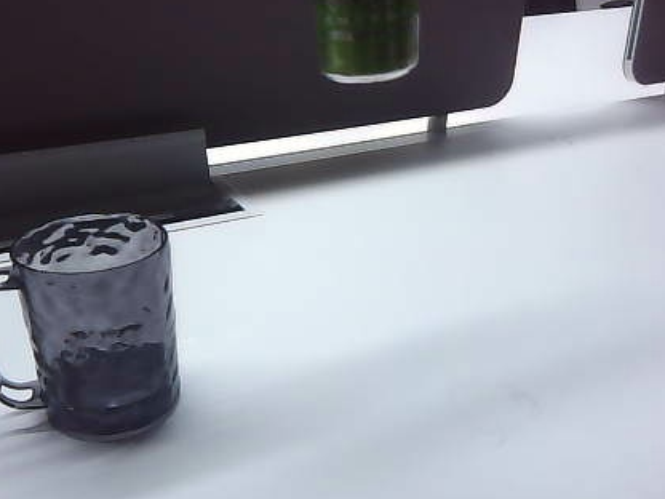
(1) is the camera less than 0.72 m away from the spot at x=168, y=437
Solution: yes
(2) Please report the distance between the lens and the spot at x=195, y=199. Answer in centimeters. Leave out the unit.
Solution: 69.0
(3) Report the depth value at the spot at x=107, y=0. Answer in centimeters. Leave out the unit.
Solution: 65.4
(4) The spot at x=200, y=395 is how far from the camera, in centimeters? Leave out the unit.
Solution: 40.5
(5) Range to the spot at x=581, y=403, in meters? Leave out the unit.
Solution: 0.405
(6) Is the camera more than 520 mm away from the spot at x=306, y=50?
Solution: yes
